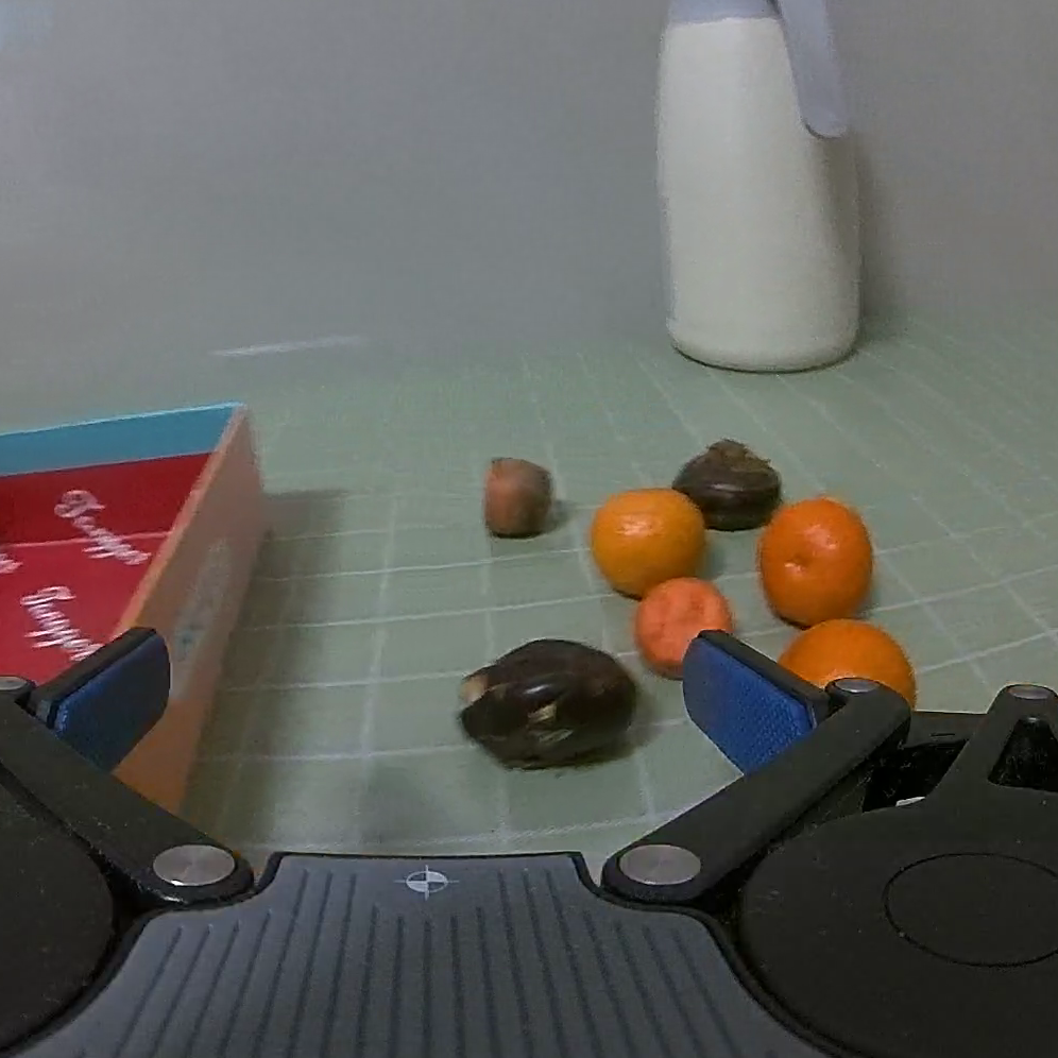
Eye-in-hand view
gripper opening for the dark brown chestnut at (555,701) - 1.7 inches.
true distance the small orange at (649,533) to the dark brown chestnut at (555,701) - 3.3 inches.
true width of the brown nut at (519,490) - 1.1 inches.
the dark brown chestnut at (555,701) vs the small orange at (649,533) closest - The dark brown chestnut.
